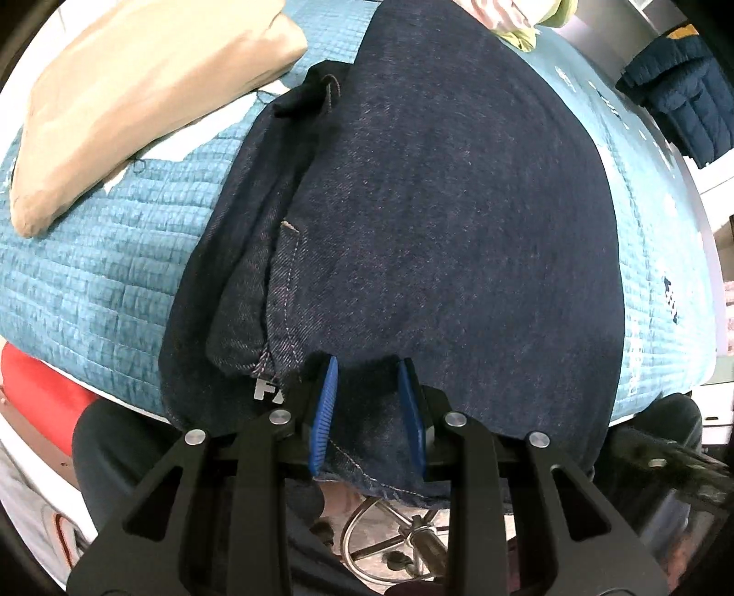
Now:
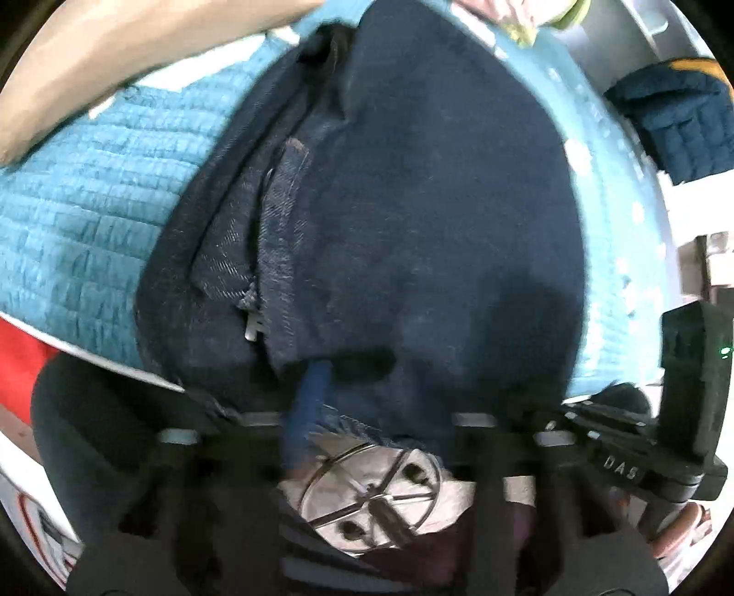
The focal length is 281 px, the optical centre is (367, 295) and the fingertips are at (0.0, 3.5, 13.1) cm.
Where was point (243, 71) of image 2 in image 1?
[237, 137]
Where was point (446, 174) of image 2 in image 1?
[464, 203]
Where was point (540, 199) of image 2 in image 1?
[566, 209]
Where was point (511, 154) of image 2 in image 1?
[531, 167]
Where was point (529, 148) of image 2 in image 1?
[549, 156]
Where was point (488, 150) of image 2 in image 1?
[507, 167]
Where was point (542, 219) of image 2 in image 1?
[570, 232]
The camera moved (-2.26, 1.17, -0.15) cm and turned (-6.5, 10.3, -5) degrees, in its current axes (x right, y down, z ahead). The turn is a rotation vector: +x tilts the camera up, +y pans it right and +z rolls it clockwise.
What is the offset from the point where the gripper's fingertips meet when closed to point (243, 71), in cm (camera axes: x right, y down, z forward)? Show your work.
Same point in image 1: (237, 137)
Lens distortion: too large to triangulate
Depth by eye ≈ 12.1 cm
Right of the camera ≈ -7.7 cm
Down from the camera ≈ -14.0 cm
Offset = (right, down, depth) - fingertips = (-7.7, -14.0, 12.1) - (0.0, 3.5, 13.1) = (-7.7, -17.5, -1.0) cm
Would the fingertips close on that exact spot? no
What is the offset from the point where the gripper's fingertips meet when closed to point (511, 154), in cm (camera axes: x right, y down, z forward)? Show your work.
Same point in image 1: (531, 167)
Lens distortion: too large to triangulate
Depth by eye ≈ 14.8 cm
Right of the camera ≈ 9.3 cm
Down from the camera ≈ -9.1 cm
Offset = (right, down, depth) - fingertips = (9.3, -9.1, 14.8) - (0.0, 3.5, 13.1) = (9.3, -12.6, 1.7) cm
Would the fingertips close on that exact spot? no
